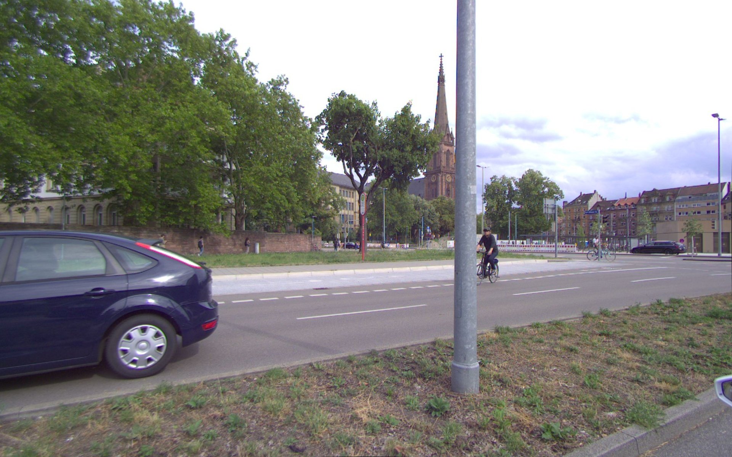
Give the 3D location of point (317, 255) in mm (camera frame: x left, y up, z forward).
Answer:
(2799, -1290, 20619)

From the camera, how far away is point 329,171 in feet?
237

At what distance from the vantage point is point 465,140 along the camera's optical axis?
10.9ft

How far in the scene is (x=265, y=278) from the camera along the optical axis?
13495 millimetres

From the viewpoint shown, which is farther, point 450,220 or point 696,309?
point 696,309

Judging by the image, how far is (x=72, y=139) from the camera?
2168cm

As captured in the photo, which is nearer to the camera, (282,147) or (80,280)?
(80,280)

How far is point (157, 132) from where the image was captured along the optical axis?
2388cm

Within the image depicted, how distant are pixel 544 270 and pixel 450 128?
1502 cm

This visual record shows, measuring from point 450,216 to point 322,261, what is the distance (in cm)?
1593

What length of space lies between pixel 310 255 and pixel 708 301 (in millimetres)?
16658

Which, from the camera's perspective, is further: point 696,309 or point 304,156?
point 304,156

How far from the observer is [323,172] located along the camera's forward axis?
70246mm

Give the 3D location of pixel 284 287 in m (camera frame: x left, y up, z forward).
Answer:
(2.63, -1.71, 11.81)

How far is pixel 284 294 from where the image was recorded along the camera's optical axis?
10.1 m

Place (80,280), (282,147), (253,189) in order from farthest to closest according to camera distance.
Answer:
(282,147) > (253,189) > (80,280)

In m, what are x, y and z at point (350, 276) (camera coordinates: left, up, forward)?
(0.70, -1.68, 14.49)

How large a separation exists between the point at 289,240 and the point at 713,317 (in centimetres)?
4248

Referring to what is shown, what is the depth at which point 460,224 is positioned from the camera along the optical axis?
3.30 m

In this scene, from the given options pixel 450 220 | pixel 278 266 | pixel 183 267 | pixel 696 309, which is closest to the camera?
pixel 450 220

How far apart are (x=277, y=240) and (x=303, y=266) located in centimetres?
2842

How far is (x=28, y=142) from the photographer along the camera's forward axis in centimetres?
1865

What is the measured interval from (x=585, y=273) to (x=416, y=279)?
22.7 feet
